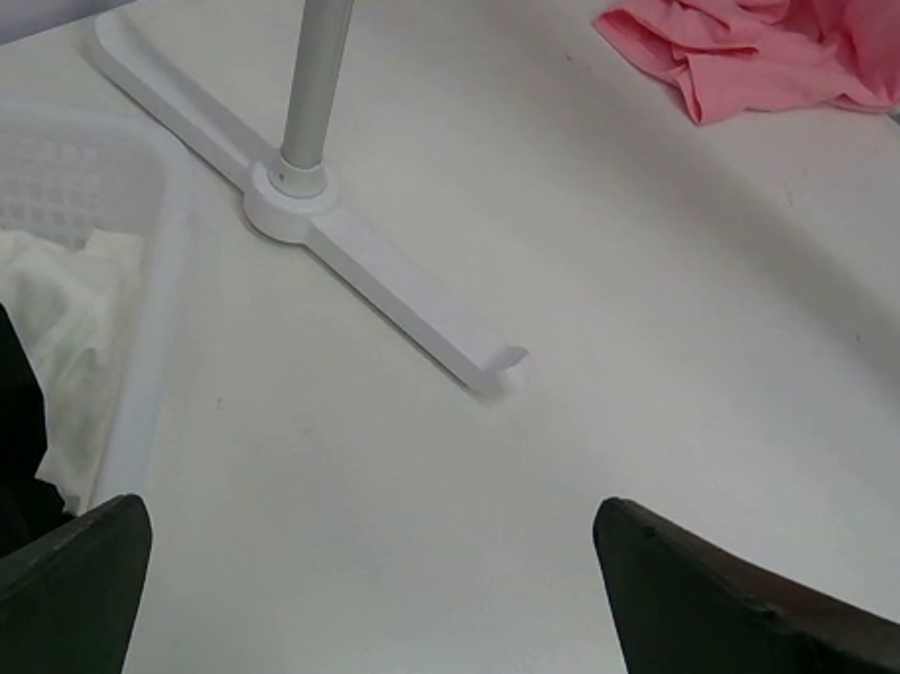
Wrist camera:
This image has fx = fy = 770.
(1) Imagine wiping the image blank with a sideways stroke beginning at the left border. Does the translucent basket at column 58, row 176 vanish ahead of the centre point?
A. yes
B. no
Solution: A.
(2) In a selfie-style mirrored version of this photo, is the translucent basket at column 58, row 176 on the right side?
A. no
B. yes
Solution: B.
